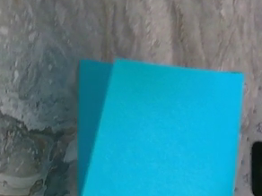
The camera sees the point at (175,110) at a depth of 0.148 m.
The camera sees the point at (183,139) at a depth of 0.152 m.
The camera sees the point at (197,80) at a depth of 0.150 m.
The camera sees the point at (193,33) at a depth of 0.333 m.
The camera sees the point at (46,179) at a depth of 0.182 m.
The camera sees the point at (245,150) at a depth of 0.715 m.
